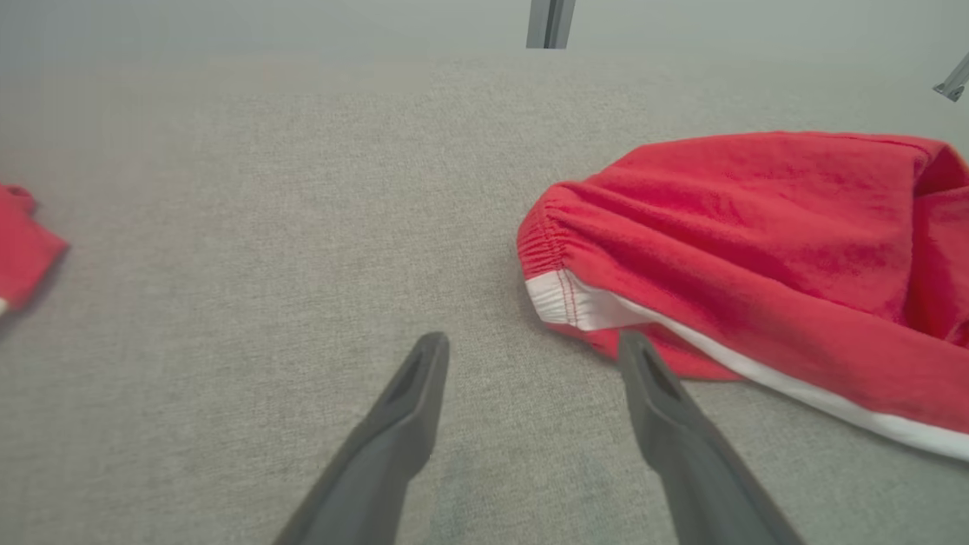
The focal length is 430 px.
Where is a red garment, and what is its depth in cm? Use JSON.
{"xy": [840, 271], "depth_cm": 17.9}
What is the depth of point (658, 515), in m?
0.161
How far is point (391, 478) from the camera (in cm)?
7.2
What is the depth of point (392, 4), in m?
0.552
